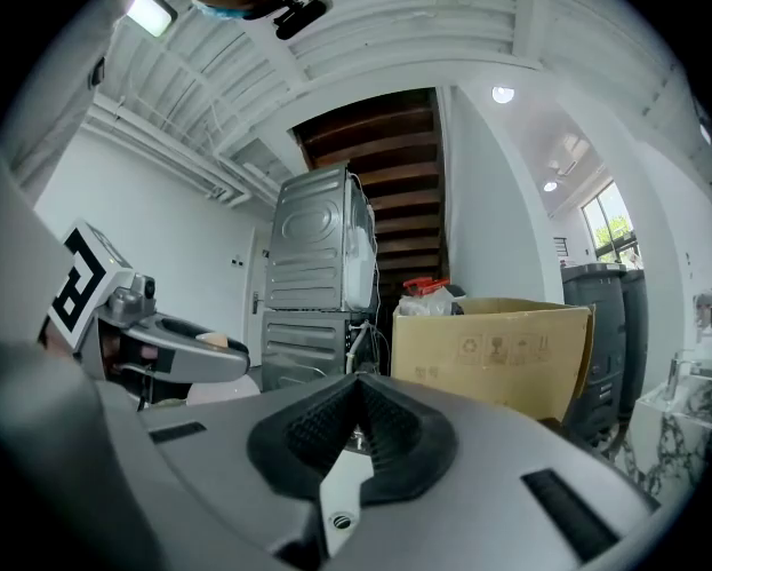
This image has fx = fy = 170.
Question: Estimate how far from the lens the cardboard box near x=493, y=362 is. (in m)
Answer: 0.30 meters from the camera.

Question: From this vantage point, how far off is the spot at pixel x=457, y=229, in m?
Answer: Somewhere near 1.48 meters.

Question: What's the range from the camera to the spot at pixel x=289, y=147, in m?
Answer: It's roughly 1.33 meters from the lens.

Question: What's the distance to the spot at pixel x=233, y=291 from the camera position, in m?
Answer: Around 2.08 meters.

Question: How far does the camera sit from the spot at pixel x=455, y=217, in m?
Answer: Estimated at 1.49 meters.

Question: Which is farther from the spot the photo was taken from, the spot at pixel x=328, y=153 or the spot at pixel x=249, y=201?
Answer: The spot at pixel x=249, y=201, by depth.

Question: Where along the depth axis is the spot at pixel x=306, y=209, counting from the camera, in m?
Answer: The camera is 0.89 meters from the spot at pixel x=306, y=209.

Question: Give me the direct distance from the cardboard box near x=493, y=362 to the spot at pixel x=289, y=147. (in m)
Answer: approx 2.03 meters

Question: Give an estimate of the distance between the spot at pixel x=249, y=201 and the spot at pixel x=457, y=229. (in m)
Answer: roughly 2.83 meters

